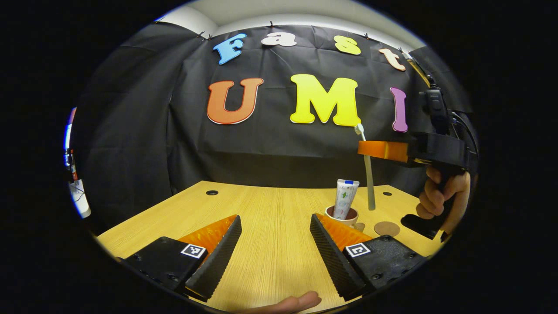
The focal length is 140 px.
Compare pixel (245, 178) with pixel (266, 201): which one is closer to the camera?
pixel (266, 201)
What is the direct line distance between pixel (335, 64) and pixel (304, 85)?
about 10.8 in
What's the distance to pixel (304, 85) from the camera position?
about 22.6 in
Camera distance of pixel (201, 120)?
about 23.8 in
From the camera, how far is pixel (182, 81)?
about 21.3 in
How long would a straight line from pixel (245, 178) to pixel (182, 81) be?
about 29.3 in
